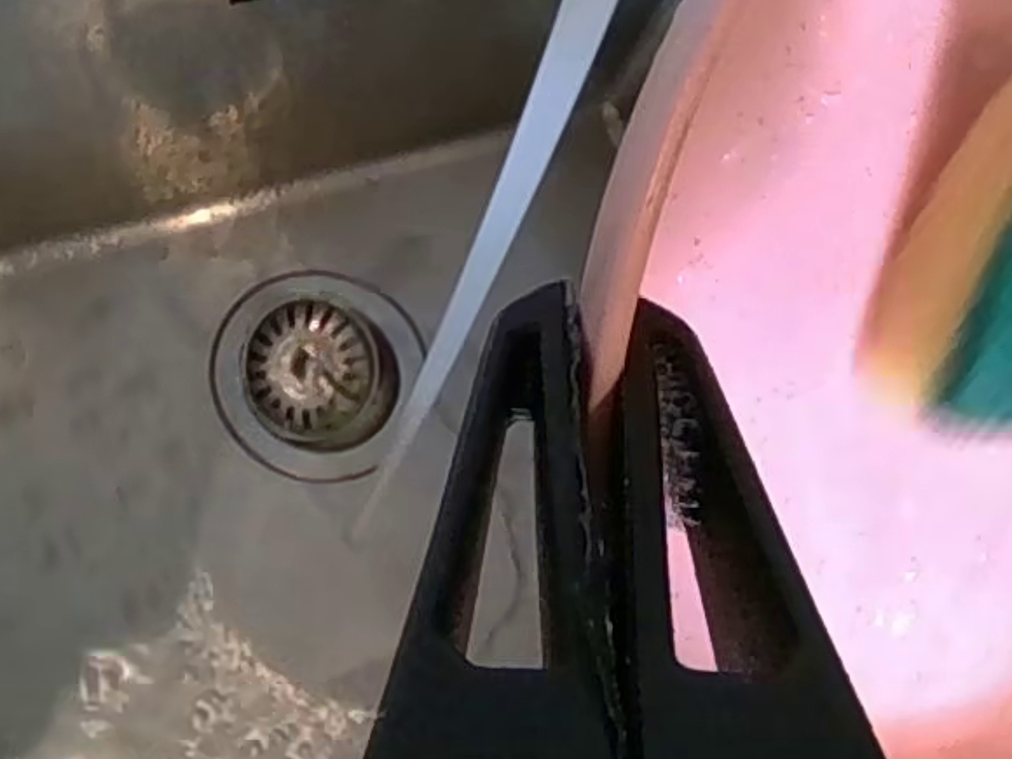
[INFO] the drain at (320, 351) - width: 10.3 cm
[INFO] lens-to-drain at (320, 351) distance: 62.4 cm
